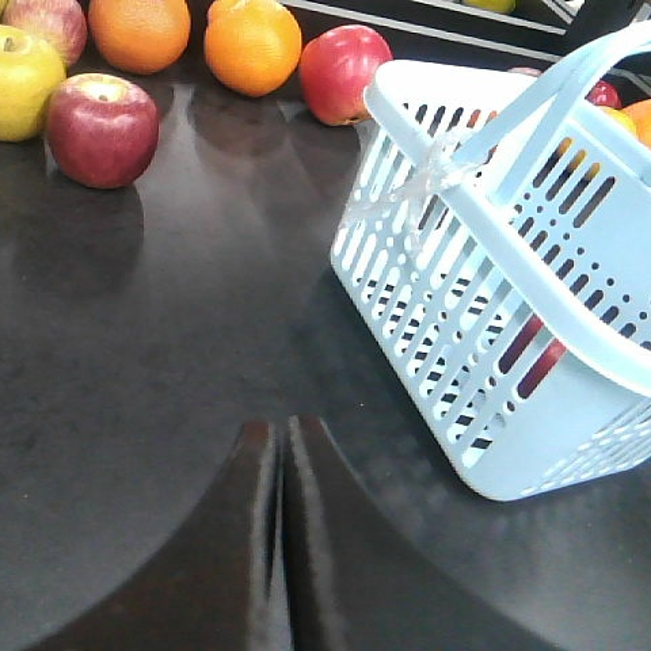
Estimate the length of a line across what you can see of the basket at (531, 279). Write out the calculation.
Physical span ≈ 22.9 cm
Endpoints: (531, 77), (531, 494)
Span in pixels = 494 - 77 = 417 px
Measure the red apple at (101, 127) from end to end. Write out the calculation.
Physical span ≈ 8.2 cm
Endpoints: (101, 73), (101, 187)
Span in pixels = 187 - 73 = 114 px
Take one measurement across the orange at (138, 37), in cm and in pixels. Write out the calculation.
Physical span ≈ 8.8 cm
Endpoints: (92, 37), (189, 37)
Span in pixels = 189 - 92 = 97 px
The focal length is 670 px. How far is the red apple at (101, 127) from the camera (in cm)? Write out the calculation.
Depth = focal length · physical span / span in pixels = 670 · 8.2 / 114 = 48.2 cm
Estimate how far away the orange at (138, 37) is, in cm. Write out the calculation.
Depth = focal length · physical span / span in pixels = 670 · 8.8 / 97 = 60.8 cm
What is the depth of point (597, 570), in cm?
39.1
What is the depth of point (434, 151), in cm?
36.0
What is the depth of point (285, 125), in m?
0.68
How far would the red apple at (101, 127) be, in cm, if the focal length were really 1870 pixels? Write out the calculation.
Depth = focal length · physical span / span in pixels = 1870 · 8.2 / 114 = 134.5 cm
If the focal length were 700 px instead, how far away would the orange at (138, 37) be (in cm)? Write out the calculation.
Depth = focal length · physical span / span in pixels = 700 · 8.8 / 97 = 63.5 cm
